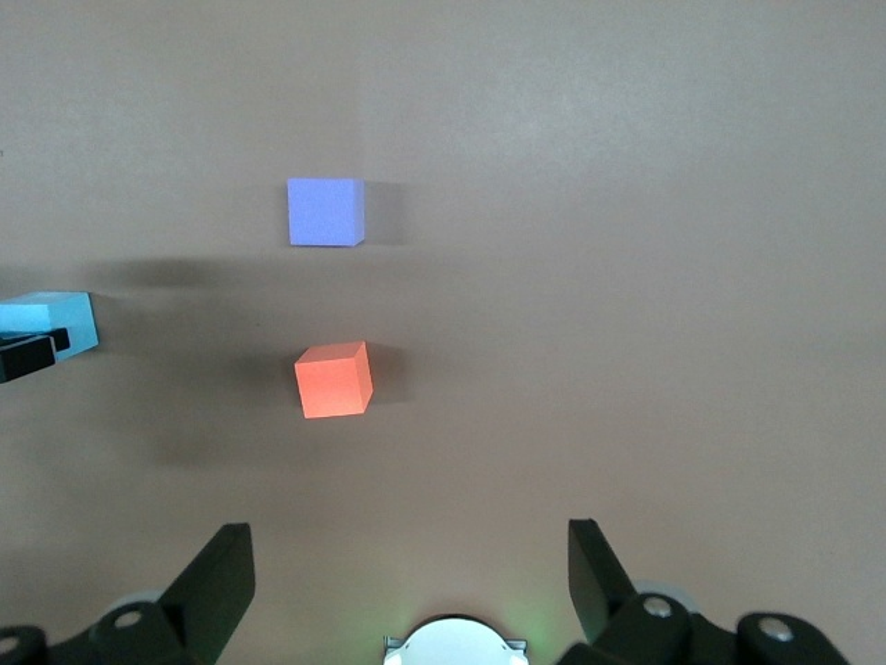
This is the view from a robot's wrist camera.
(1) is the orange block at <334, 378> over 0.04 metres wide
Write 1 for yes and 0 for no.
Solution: 1
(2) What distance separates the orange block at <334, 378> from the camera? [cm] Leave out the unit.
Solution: 55.1
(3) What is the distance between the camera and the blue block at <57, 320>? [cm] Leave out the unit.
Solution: 54.4
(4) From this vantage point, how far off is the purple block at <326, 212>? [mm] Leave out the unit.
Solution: 504
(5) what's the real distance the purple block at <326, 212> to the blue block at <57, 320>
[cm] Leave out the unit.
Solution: 30.6
